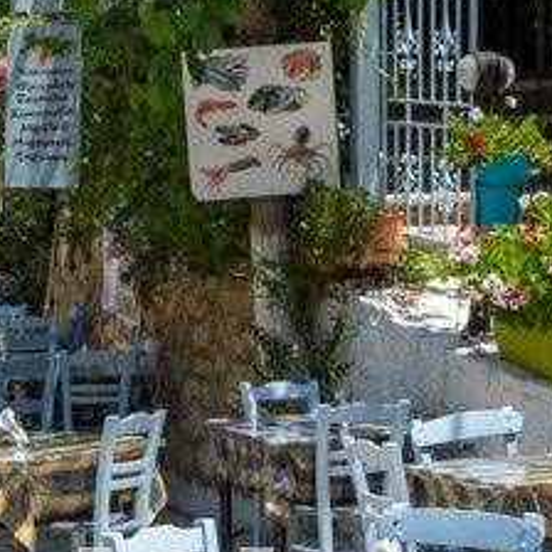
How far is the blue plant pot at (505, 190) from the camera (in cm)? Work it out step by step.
Endpoints: (509, 153), (509, 225)
Real size ~ 35.5 cm
Size in pixels = 225 - 153 = 72 px
Focal length ~ 1810 px
Distance from the camera = focal length * real size / size in pixels = 1810 * 35.5 / 72 = 892.4 cm
